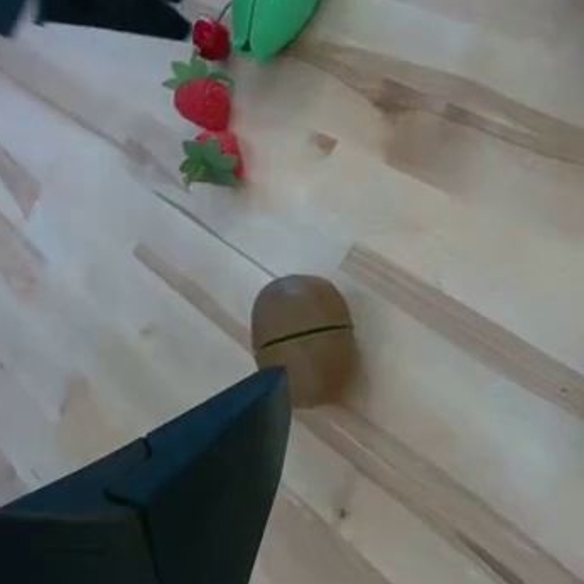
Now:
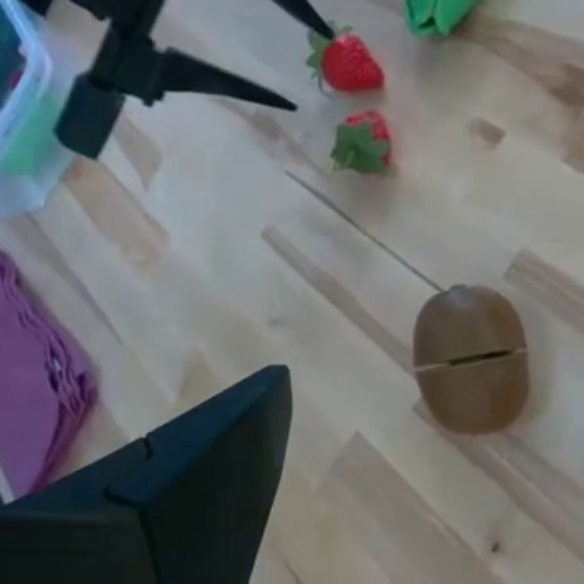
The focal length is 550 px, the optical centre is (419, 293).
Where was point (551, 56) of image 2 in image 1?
[372, 72]
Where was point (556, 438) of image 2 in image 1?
[388, 406]
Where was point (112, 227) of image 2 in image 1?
out of view
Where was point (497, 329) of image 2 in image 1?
[324, 309]
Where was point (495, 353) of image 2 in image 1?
[321, 329]
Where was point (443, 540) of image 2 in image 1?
[298, 515]
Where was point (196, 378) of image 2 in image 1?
[76, 395]
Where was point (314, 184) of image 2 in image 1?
[179, 201]
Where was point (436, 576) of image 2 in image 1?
[294, 549]
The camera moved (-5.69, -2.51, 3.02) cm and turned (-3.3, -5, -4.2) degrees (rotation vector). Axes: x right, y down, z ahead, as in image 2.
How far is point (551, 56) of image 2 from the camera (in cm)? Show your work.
Match in image 1: (372, 72)
Lens distortion: small
Corrected for the turn = (372, 72) rotated by (3.3, 5, 4.2) degrees = (437, 34)
Parallax in x = 437 - 551 = -114 px
Pixels from centre = 437 - 419 = 18 px
Depth = (focal length * move right - pixels from centre * move ahead) / parallax = (550 * (-5.69) - 18 * 3.02) / (-114) = (-3129.5 - 54.36) / (-114) = -3183.86 / (-114) = 27.9 cm
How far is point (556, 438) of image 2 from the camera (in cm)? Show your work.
Match in image 1: (388, 406)
Lens distortion: small
Corrected for the turn = (388, 406) rotated by (3.3, 5, 4.2) degrees = (429, 372)
Parallax in x = 429 - 556 = -127 px
Pixels from centre = 429 - 419 = 10 px
Depth = (focal length * move right - pixels from centre * move ahead) / parallax = (550 * (-5.69) - 10 * 3.02) / (-127) = (-3129.5 - 30.2) / (-127) = -3159.7 / (-127) = 24.9 cm
